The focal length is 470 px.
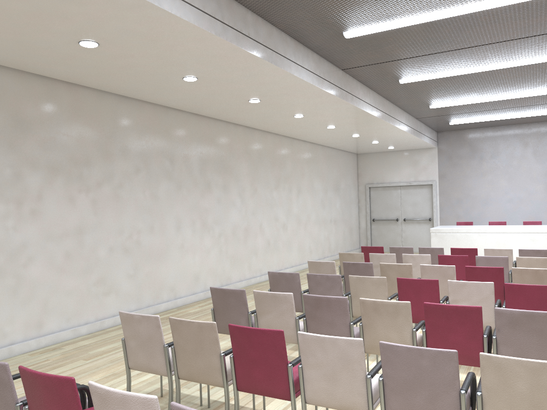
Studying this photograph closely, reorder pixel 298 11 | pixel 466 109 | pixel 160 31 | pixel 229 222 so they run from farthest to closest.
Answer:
pixel 466 109, pixel 229 222, pixel 298 11, pixel 160 31

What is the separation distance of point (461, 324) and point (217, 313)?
244 cm

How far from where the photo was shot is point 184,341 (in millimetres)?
3610

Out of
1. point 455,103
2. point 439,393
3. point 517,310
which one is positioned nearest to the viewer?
point 439,393

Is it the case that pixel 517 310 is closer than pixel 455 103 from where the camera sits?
Yes

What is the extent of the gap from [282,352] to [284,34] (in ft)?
14.6

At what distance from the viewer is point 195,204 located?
8.88 metres

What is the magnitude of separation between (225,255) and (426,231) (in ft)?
28.4

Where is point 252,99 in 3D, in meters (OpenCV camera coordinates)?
(-0.35, -1.76, 7.85)

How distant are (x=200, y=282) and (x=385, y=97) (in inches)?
217

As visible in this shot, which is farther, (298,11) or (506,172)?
(506,172)

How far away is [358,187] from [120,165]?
433 inches

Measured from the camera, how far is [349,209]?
1606cm

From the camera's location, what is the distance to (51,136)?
6.29 m

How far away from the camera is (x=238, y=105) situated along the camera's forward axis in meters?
8.31

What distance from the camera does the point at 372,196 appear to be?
54.9 ft

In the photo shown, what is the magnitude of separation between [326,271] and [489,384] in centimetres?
444

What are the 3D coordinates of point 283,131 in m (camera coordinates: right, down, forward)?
(0.24, -1.77, 11.32)

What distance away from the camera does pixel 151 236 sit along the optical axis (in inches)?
309

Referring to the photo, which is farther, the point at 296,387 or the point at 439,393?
the point at 296,387

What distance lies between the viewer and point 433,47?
6986 millimetres

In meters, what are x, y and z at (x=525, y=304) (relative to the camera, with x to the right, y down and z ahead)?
(2.48, 0.97, 4.66)

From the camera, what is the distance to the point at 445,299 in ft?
17.2
